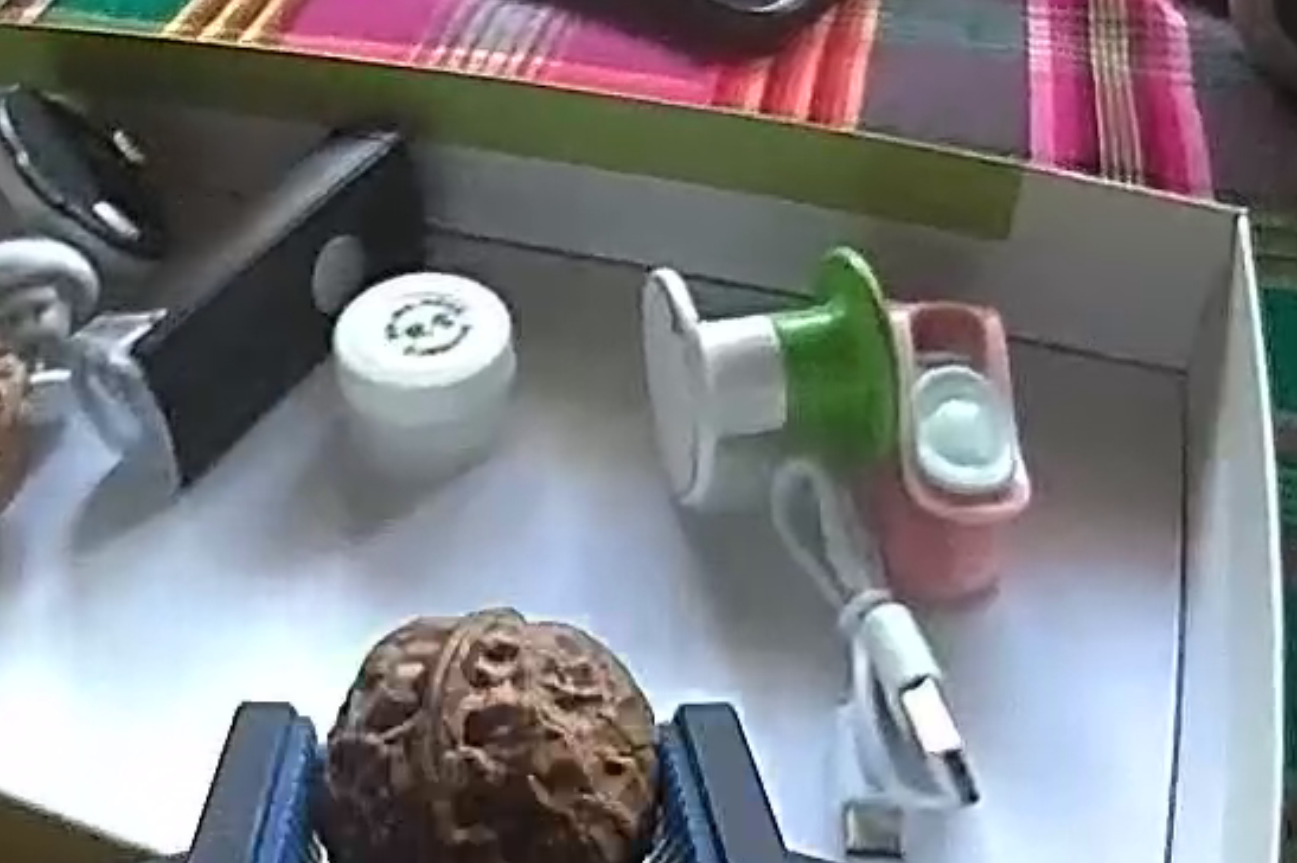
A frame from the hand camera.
<question>After turning this image a quarter turn clockwise, is the white cap located at 427,347 below or above the green-and-white spool?
1) below 2) above</question>
<answer>2) above</answer>
<question>A hand reaching in from which edge of the photo is more likely to knock the white cap located at 427,347, right or left?
1) left 2) right</question>
<answer>1) left</answer>
<question>If you stood where the camera is, facing the same way, which way, left or right, would you turn your head to look straight at the white box located at 1229,596?
1) left 2) right</question>
<answer>2) right</answer>
<question>To crop the green-and-white spool out of the photo while keeping the brown walnut, which edge should you trim from: bottom or top?
1) top 2) bottom</question>
<answer>1) top</answer>
<question>Reading the picture upward from its lower edge, which comes last, the brown walnut or the green-and-white spool?
1) the brown walnut 2) the green-and-white spool</question>
<answer>2) the green-and-white spool</answer>
<question>Would a camera move just long enough to touch the green-and-white spool be too short to touch the brown walnut?
1) no 2) yes</question>
<answer>1) no</answer>
